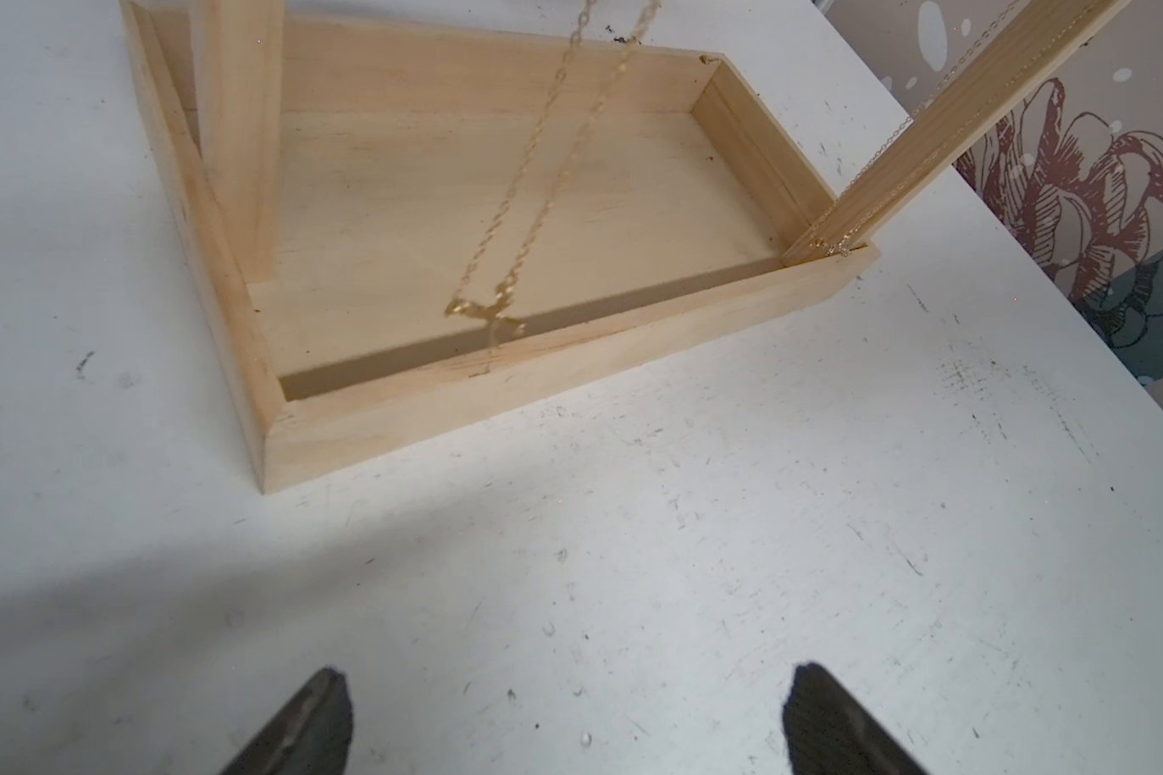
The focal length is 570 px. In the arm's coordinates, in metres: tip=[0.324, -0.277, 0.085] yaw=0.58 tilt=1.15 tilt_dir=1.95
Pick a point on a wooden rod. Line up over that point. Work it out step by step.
Wooden rod: at (951, 127)
Spot straight below the gripper: (452, 738)
Gap right in the image ≈ 0.167 m
Gap up in the image ≈ 0.210 m
Image right, in the arm's axes = (cos(yaw), sin(yaw)) = (cos(0.58), sin(0.58)) = (0.836, 0.548)
Image up, in the arm's axes = (-sin(yaw), cos(yaw)) = (-0.548, 0.836)
Move = gap right * image right + gap up * image up = 0.167 * (0.836, 0.548) + 0.210 * (-0.548, 0.836) = (0.025, 0.267) m
New position = tip + move = (0.324, -0.277) + (0.025, 0.267) = (0.349, -0.010) m
Distance to move = sqrt(0.025^2 + 0.267^2) = 0.268 m
Lined up before the move (within 0.02 m)? 0.268 >= 0.02, so no
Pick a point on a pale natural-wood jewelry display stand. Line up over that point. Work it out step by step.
Pale natural-wood jewelry display stand: at (335, 137)
Spot straight below the gripper: (452, 738)
Gap right in the image ≈ -0.073 m
Gap up in the image ≈ 0.193 m
Image right, in the arm's axes = (cos(yaw), sin(yaw)) = (cos(0.58), sin(0.58)) = (0.836, 0.548)
Image up, in the arm's axes = (-sin(yaw), cos(yaw)) = (-0.548, 0.836)
Move = gap right * image right + gap up * image up = -0.073 * (0.836, 0.548) + 0.193 * (-0.548, 0.836) = (-0.167, 0.121) m
New position = tip + move = (0.324, -0.277) + (-0.167, 0.121) = (0.157, -0.156) m
Distance to move = sqrt((-0.167)^2 + 0.121^2) = 0.206 m
Lined up before the move (within 0.02 m)? 0.206 >= 0.02, so no
